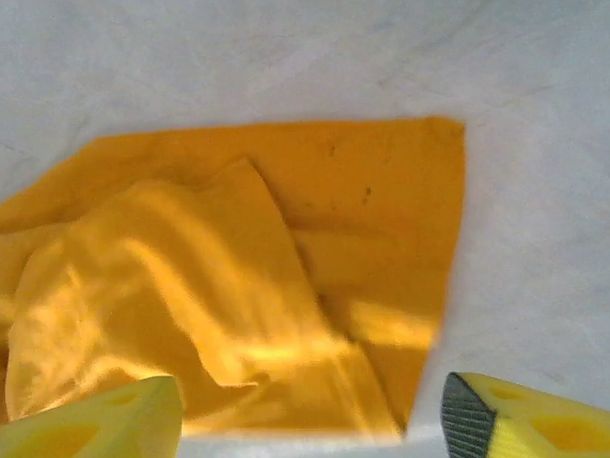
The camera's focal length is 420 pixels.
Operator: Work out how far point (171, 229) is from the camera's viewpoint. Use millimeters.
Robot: I'd estimate 262 millimeters.
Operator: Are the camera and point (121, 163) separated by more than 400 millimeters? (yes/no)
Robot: No
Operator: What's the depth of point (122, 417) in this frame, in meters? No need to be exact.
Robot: I'd estimate 0.07 meters.
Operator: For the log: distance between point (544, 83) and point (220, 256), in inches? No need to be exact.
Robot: Straight line: 8 inches.
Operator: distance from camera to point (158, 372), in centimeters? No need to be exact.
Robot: I'd say 26 centimeters.
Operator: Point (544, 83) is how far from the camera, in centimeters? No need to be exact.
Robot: Roughly 23 centimeters from the viewpoint.
